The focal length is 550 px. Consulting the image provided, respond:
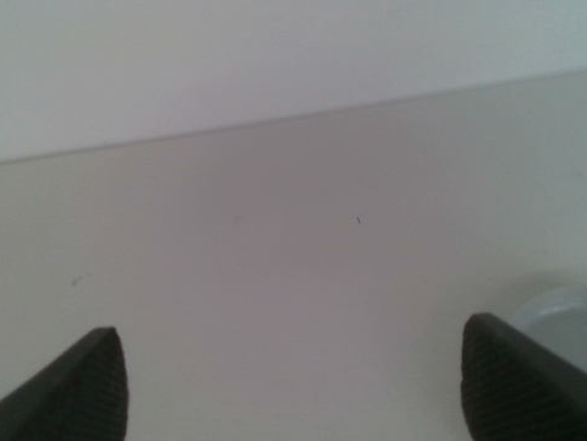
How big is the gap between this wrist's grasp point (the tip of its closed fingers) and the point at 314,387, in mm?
319

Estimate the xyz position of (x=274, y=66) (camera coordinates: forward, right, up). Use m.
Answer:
(0.543, -0.019, 0.151)

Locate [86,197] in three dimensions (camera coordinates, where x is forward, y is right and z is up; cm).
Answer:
(53.8, -20.2, 2.2)

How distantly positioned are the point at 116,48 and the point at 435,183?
0.324 metres

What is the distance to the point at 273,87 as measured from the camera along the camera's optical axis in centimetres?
56.5

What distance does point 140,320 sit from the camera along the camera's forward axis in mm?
458

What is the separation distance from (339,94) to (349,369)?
29.8 centimetres

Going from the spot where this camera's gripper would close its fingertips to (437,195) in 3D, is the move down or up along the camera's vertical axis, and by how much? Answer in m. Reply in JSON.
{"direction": "up", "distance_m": 0.054}

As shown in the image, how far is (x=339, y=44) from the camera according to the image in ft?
1.771

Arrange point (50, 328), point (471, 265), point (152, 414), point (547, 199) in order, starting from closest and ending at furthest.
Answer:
point (152, 414) → point (50, 328) → point (471, 265) → point (547, 199)

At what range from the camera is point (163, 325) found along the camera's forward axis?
0.455 meters

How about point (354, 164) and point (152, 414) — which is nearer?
point (152, 414)

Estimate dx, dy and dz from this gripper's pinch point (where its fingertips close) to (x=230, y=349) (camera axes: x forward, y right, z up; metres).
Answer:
(0.322, -0.052, -0.074)

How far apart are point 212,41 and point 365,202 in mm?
206

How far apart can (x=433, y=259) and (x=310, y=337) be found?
0.135 metres

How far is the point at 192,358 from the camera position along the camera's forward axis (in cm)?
43.7

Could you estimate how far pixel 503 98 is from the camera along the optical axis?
627mm

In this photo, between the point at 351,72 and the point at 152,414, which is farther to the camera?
the point at 351,72

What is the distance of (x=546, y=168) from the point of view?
56.4 centimetres

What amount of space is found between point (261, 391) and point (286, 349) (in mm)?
39

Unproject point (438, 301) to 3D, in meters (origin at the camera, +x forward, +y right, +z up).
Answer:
(0.468, 0.122, -0.069)

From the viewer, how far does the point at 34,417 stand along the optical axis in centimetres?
8.1

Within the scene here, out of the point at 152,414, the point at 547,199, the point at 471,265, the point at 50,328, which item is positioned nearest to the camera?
the point at 152,414

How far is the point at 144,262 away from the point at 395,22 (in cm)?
32.5

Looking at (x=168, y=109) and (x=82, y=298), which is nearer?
(x=82, y=298)

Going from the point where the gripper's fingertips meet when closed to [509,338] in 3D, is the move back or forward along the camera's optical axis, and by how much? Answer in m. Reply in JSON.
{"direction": "back", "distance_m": 0.017}

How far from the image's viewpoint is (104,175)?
55.6 cm
